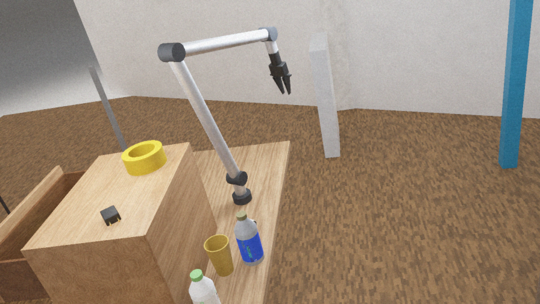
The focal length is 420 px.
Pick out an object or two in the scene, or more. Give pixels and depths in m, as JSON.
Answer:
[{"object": "bottle", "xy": [202, 289], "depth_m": 1.018}, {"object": "cup", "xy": [220, 256], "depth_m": 1.166}, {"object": "plug", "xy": [110, 215], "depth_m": 0.957}]

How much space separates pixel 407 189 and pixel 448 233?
0.481m

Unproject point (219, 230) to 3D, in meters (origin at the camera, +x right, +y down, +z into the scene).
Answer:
(-0.171, 0.262, 1.408)

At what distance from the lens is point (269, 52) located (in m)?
1.580

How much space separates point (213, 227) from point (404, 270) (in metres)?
1.279

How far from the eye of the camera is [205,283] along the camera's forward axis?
1.025 metres

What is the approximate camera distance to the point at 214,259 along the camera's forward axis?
117.4 cm

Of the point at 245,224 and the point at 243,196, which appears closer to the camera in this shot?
the point at 245,224

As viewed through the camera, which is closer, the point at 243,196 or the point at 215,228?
the point at 215,228

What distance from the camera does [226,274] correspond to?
3.963ft

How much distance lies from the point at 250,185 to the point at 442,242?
1318 millimetres

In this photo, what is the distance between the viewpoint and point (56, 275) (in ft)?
3.199

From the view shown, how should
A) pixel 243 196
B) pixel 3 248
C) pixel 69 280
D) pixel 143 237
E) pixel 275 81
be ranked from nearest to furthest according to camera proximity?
pixel 143 237, pixel 69 280, pixel 3 248, pixel 243 196, pixel 275 81

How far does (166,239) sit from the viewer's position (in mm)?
1002

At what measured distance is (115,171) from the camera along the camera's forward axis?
1.199 m

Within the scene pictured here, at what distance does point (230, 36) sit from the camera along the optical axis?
1358 mm

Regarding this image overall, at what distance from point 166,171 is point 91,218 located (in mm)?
225

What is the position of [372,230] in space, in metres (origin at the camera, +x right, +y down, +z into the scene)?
(0.620, 0.474, 2.526)
